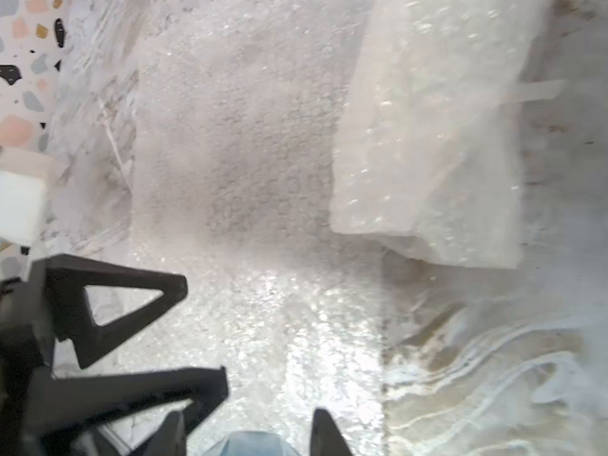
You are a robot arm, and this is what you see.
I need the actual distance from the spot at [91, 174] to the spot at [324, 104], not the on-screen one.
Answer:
14.4 inches
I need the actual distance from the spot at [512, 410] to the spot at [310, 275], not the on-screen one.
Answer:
5.5 inches
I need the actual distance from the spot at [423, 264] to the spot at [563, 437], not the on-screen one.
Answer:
4.0 inches
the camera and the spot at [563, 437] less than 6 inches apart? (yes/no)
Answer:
no
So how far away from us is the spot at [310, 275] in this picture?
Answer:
12.3 inches
